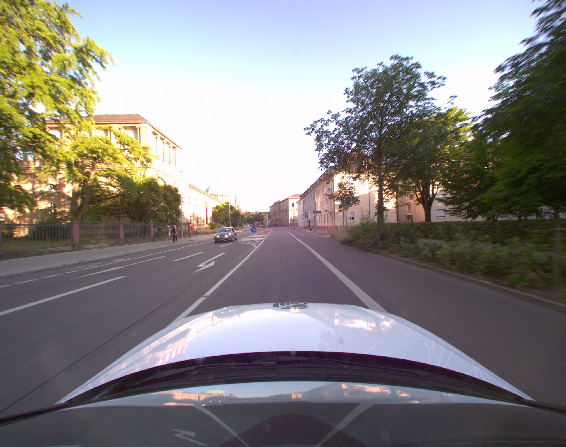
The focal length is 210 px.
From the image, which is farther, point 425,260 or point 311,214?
point 311,214

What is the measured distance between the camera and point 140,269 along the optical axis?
8210 millimetres

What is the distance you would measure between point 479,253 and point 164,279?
9479mm

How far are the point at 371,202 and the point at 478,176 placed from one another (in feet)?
79.0

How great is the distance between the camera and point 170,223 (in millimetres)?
25356

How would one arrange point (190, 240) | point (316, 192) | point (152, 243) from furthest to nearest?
point (316, 192) → point (190, 240) → point (152, 243)

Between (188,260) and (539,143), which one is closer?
(539,143)

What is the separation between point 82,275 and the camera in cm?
776

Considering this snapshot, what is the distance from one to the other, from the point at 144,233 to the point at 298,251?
24.7 meters

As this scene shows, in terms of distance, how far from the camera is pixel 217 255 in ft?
36.5

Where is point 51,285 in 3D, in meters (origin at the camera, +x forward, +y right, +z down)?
(6.48, -6.90, 1.82)

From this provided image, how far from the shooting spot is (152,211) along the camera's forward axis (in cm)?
2465

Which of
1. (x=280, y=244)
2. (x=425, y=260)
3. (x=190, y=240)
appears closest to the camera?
(x=425, y=260)

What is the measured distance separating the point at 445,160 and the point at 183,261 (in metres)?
13.2

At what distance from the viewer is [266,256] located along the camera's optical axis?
33.2 feet

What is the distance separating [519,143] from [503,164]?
1275 cm

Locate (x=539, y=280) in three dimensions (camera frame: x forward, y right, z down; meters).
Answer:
(4.74, 5.87, 1.28)

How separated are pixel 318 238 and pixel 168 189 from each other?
1796 centimetres

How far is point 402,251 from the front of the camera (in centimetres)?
896

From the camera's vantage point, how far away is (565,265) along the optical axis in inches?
180

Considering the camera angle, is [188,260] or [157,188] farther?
[157,188]

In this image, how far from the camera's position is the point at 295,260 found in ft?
29.1

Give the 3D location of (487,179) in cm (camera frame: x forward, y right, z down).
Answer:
(1474, 1448, -306)
